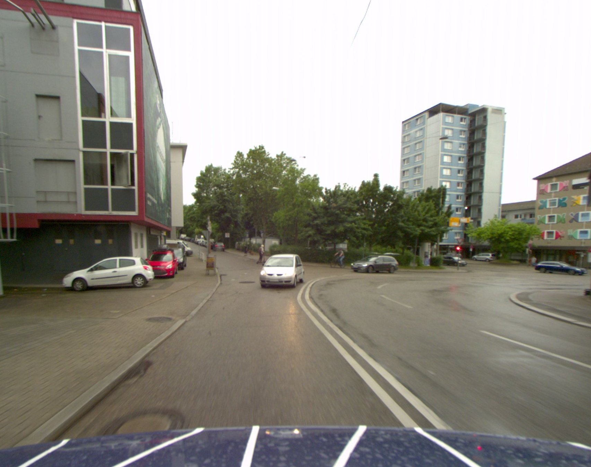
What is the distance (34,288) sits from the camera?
14.0 m

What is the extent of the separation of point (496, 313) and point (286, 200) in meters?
29.0

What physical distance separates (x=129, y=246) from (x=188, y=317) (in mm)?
9832

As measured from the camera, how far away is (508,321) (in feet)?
28.2

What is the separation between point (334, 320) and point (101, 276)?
36.9 feet

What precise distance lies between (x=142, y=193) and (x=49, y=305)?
282 inches

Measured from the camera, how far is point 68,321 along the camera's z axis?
23.9 ft

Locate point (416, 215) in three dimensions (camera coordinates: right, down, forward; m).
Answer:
(14.01, -1.99, 40.35)

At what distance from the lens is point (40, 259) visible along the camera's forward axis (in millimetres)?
14620

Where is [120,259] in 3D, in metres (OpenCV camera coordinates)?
(-8.32, 1.20, 13.94)

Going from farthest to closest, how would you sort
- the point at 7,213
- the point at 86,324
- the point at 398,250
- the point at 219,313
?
the point at 398,250
the point at 7,213
the point at 219,313
the point at 86,324

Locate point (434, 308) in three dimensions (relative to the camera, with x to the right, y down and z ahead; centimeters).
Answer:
(417, 235, 1013)

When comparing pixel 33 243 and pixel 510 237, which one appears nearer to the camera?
pixel 33 243

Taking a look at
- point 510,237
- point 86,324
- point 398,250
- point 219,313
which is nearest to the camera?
point 86,324

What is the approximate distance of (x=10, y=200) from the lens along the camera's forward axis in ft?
44.4

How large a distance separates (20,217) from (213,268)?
36.3 ft

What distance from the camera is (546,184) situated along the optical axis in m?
63.8

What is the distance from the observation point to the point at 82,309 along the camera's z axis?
9.44 metres

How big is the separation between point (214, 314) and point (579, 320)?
31.7 feet

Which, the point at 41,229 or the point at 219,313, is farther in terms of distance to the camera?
the point at 41,229

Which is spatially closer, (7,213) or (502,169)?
(7,213)

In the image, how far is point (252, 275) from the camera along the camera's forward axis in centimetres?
2177

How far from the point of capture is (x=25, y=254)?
567 inches
